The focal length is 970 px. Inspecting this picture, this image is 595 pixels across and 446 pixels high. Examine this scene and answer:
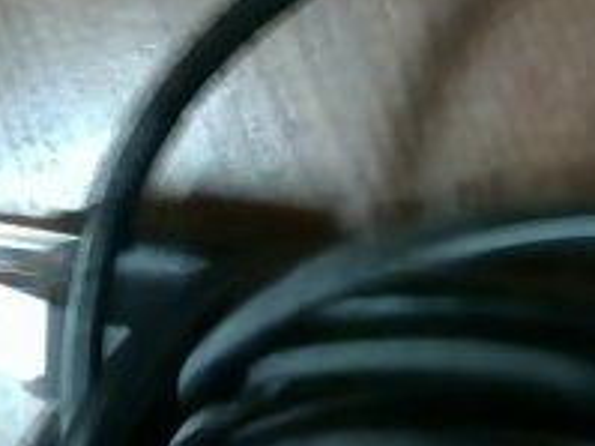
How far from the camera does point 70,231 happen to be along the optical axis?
0.129m

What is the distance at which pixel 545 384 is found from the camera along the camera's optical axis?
97 millimetres

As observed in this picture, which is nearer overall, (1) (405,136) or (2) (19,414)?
(1) (405,136)

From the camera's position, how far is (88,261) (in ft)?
0.384

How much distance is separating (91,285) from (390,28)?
0.151ft

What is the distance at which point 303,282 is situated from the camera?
0.106 meters

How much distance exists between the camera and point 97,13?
0.405 ft

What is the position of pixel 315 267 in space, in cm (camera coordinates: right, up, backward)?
(0.2, -0.5, -10.6)

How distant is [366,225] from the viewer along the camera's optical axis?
0.383ft

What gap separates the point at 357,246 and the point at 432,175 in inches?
0.55

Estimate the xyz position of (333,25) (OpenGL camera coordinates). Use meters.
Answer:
(0.004, 0.023, -0.115)

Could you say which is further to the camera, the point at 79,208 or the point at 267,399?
the point at 79,208

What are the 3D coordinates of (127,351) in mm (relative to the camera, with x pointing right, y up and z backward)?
(-19, -15, -109)

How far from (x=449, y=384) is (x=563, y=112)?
3.2 centimetres

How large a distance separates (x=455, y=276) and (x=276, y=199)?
0.026 m

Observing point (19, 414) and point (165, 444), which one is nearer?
point (165, 444)

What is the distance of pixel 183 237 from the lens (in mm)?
124

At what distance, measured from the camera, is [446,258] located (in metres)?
0.102

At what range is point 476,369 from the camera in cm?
9.9

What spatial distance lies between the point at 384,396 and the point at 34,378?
0.055 m
